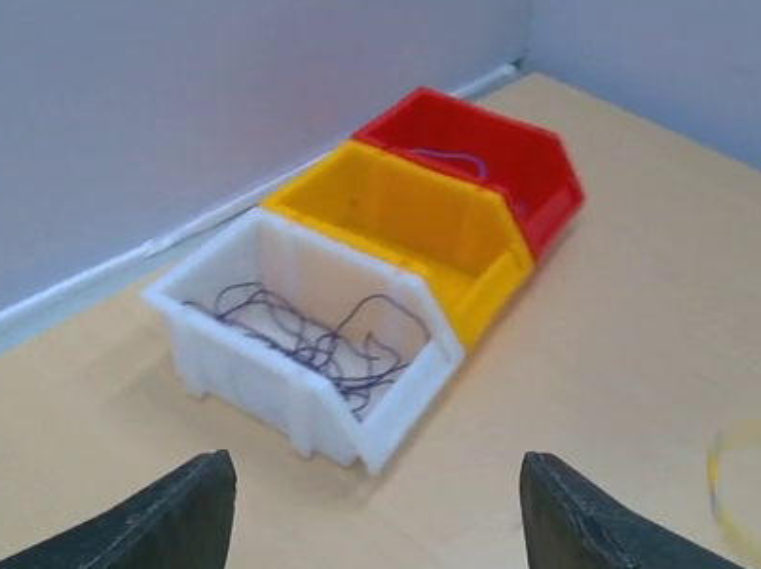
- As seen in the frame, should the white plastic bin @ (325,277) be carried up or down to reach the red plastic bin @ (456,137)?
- up
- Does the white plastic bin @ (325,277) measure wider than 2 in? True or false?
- true
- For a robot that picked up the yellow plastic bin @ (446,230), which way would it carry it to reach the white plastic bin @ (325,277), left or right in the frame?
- left
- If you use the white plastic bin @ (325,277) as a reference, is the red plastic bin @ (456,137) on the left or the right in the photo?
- right
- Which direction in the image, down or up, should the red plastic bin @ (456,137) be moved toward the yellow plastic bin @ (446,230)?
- down
